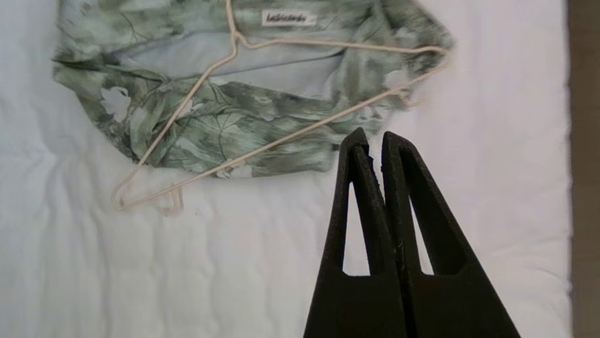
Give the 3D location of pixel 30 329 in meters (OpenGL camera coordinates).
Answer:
(-0.304, -0.182, -0.515)

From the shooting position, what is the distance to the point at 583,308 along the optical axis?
41.23 inches

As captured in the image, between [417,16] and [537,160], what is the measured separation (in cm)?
22.0

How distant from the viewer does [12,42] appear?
51.3 cm

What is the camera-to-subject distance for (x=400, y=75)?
46.1 centimetres

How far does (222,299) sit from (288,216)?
0.12 m

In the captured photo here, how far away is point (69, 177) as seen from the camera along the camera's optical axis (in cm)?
51.1

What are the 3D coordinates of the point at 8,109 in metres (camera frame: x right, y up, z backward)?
(-0.331, 0.069, -0.516)

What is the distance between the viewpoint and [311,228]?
49.0 centimetres

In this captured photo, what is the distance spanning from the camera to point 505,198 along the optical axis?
1.532 feet

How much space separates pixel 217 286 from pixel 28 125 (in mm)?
284

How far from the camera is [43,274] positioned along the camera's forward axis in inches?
20.23

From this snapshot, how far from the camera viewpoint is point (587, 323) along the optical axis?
41.01 inches

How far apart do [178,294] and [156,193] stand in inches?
4.67

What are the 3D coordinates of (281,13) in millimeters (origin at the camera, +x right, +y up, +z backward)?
(-19, 163, -440)

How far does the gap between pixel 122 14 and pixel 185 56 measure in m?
0.07

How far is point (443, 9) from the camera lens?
469mm

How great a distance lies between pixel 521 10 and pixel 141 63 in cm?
43.3
